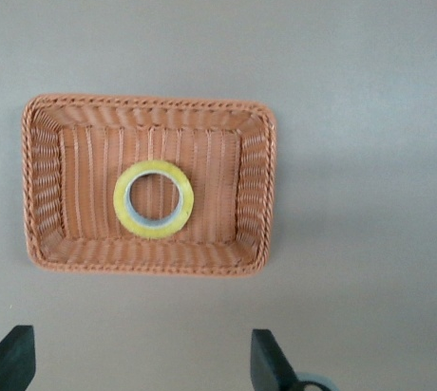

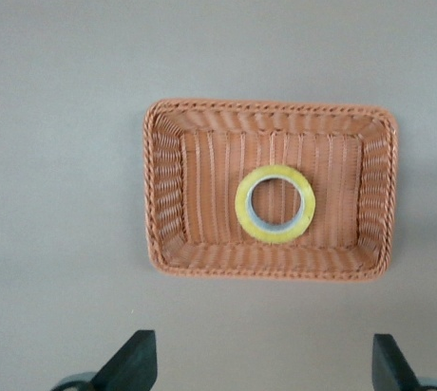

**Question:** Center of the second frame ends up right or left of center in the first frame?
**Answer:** left

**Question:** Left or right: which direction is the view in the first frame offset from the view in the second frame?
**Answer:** right

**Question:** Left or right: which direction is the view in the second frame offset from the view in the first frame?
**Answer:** left

